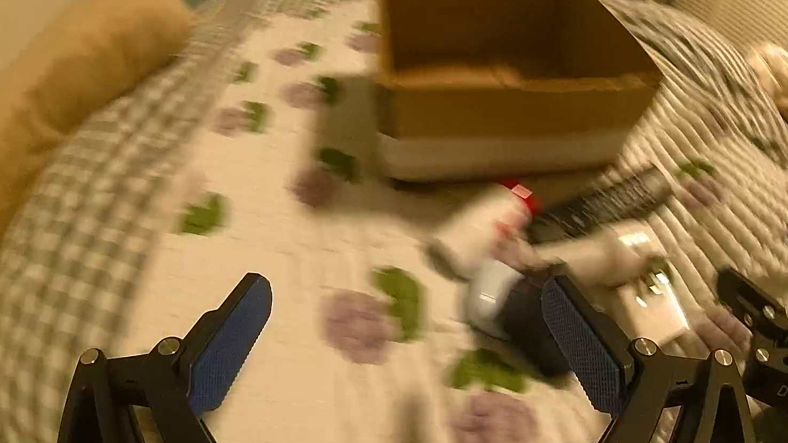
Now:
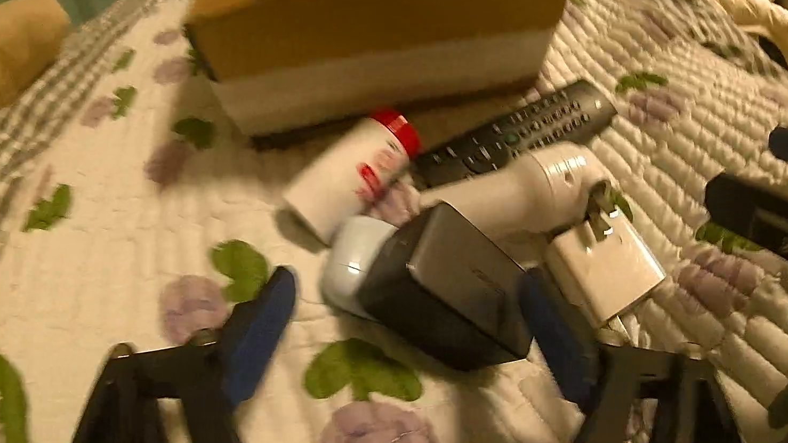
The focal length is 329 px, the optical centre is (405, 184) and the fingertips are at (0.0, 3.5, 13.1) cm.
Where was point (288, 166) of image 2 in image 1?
[430, 211]
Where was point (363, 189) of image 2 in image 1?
[498, 241]
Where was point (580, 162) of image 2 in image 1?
[645, 239]
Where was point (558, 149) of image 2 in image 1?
[630, 225]
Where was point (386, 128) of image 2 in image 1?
[516, 195]
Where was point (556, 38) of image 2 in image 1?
[635, 125]
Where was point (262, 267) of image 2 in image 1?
[415, 290]
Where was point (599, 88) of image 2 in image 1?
[662, 170]
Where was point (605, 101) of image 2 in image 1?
[666, 184]
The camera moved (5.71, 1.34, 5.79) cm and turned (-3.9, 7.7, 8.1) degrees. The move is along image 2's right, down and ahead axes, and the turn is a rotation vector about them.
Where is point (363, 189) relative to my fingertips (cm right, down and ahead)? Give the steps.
Same point in image 1: (498, 241)
Lens distortion: small
Corrected for the turn = (498, 241) rotated by (3.9, -7.7, -8.1) degrees = (457, 207)
Disparity in x = 457 - 363 = 94 px
Pixels from centre = 457 - 405 = 52 px
Depth = (focal length · move right - pixels from centre · move ahead) / disparity = (329 · 5.71 - 52 · 5.79) / 94 = (1878.59 - 301.08) / 94 = 1577.51 / 94 = 16.8 cm
Right of the camera = (x - centre x) · depth / focal length = (363 - 405) · 16.8 / 329 = -2.1 cm
Down from the camera = (y - centre y) · depth / focal length = (189 - 184) · 16.8 / 329 = 0.3 cm
Offset = (right, down, depth) - fingertips = (-2.1, 0.3, 16.8) - (0.0, 3.5, 13.1) = (-2.1, -3.2, 3.7) cm
Would the fingertips close on that exact spot? no
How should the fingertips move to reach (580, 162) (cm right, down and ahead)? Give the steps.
Same point in image 1: (645, 239)
Lens distortion: too large to triangulate
Estimated depth ≈ 15.3 cm
Right of the camera ≈ 9.1 cm
Down from the camera ≈ -1.1 cm
Offset = (right, down, depth) - fingertips = (9.1, -1.1, 15.3) - (0.0, 3.5, 13.1) = (9.1, -4.6, 2.2) cm
Would the fingertips close on that exact spot? no
